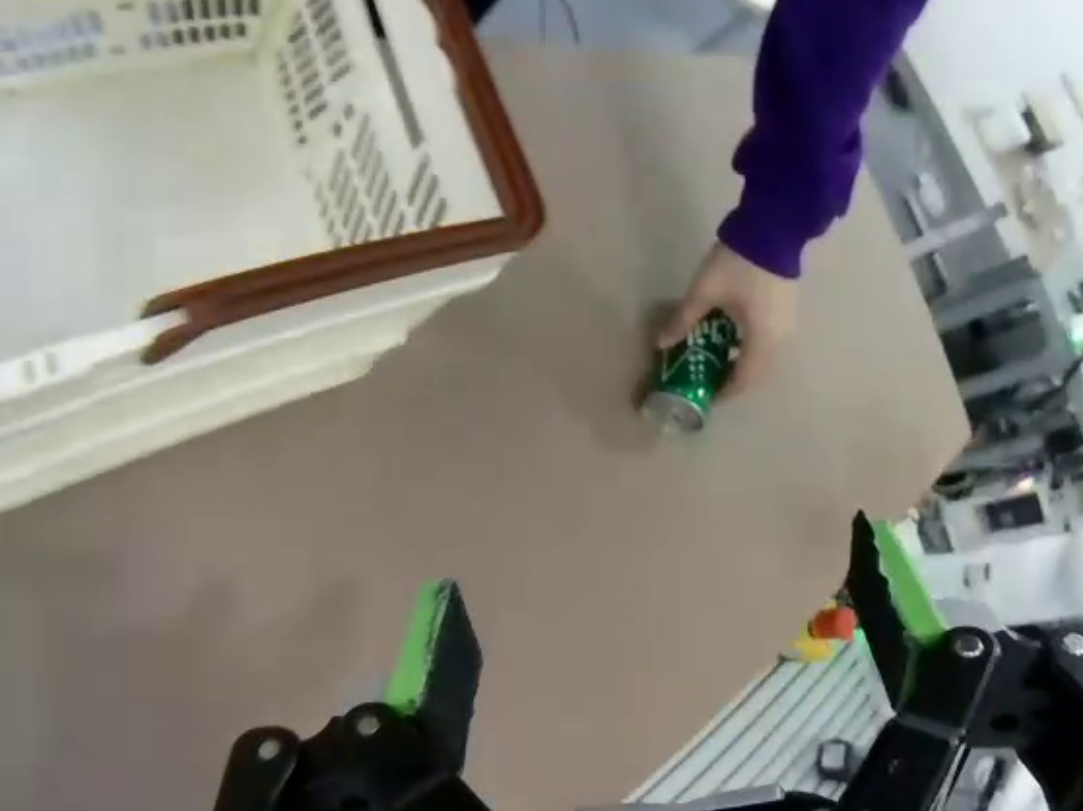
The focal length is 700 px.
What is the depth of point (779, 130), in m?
0.466
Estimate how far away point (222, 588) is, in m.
0.324
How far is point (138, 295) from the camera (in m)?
0.331
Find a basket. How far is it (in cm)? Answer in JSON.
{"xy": [261, 156], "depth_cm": 40.0}
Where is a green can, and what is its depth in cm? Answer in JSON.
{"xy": [691, 369], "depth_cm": 51.6}
